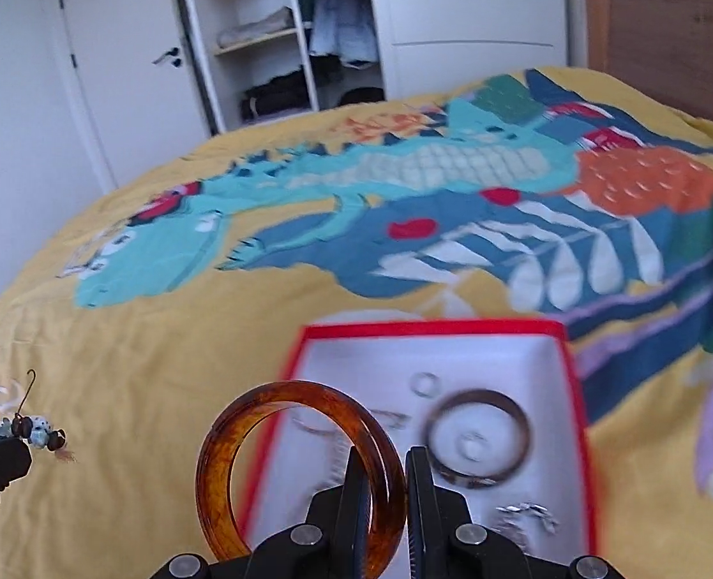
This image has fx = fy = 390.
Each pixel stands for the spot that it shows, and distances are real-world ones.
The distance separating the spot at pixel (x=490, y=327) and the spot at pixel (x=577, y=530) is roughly 16.0 cm.
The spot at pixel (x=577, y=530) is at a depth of 16.4 cm.
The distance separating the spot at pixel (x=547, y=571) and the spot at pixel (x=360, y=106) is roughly 124.0 cm.
